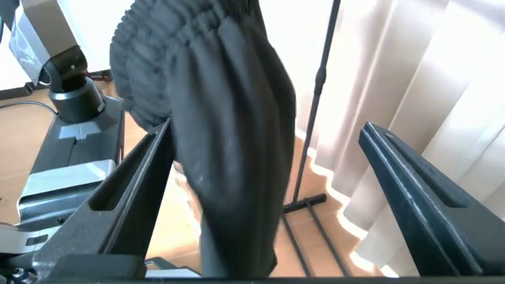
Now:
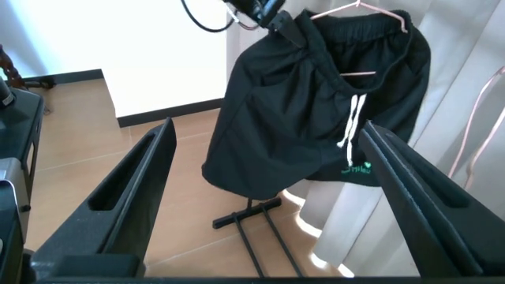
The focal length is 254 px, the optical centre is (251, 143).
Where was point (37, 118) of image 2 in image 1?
[122, 122]
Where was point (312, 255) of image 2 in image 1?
[355, 254]
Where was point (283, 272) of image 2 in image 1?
[327, 268]
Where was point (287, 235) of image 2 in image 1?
[331, 232]
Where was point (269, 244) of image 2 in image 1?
[313, 239]
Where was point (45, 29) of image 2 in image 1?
[108, 27]
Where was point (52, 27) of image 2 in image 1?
[114, 25]
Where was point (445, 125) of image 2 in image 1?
out of view
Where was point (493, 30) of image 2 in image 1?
out of view
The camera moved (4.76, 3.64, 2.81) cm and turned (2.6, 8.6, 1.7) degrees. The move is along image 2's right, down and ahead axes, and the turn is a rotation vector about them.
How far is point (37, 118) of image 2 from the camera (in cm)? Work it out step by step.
Match in image 1: (122, 122)
Lens distortion: too large to triangulate
Depth by eye ≈ 47.7 cm
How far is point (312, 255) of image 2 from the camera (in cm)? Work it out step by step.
Match in image 1: (355, 254)
Lens distortion: small
With the camera's turn undone = (355, 254) rotated by (-2.6, -8.6, -1.7) degrees = (318, 260)
Disparity in x = 318 − 312 = 6 px, too small to triangulate
Depth by eye ≈ 131.0 cm
